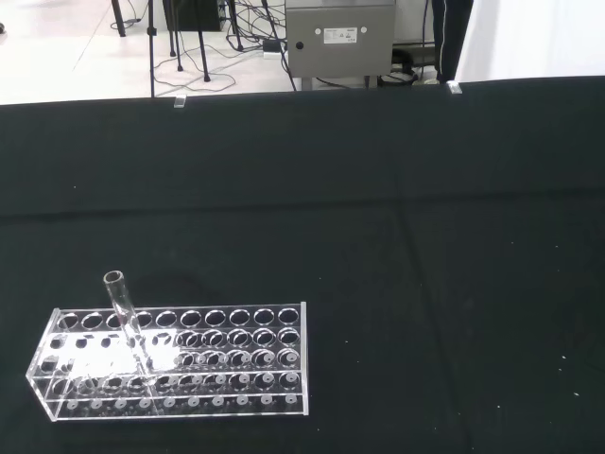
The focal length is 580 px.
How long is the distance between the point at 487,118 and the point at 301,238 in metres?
0.43

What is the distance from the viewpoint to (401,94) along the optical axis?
1054mm

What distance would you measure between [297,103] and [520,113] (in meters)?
0.38

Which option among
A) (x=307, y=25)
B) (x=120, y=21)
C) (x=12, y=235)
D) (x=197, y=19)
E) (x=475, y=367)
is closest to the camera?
(x=475, y=367)

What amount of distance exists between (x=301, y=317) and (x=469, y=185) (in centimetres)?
38.8

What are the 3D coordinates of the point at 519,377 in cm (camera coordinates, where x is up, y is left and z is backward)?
(-15.1, -21.6, -58.7)

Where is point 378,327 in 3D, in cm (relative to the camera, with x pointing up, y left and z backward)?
(-11.1, -8.1, -64.0)

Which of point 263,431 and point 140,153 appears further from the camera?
point 140,153

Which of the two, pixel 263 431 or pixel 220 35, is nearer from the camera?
pixel 263 431

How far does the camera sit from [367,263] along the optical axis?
2.358 ft

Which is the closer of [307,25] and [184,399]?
[184,399]

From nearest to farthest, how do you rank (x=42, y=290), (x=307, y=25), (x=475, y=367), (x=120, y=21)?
(x=475, y=367), (x=42, y=290), (x=307, y=25), (x=120, y=21)

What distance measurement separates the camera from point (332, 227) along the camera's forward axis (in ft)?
2.53

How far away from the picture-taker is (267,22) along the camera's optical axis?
10.036 feet

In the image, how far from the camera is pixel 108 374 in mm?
552

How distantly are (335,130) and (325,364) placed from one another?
0.47m

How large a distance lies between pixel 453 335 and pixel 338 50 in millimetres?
1750

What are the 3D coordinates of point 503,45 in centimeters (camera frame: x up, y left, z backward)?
(51.3, -55.6, -163.7)

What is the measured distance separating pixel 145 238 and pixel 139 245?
0.57 inches

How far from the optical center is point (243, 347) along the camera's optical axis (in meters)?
0.56

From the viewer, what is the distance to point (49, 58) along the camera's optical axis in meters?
2.99

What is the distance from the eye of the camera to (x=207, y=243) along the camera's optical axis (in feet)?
2.47

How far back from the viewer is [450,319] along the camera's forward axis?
0.65m
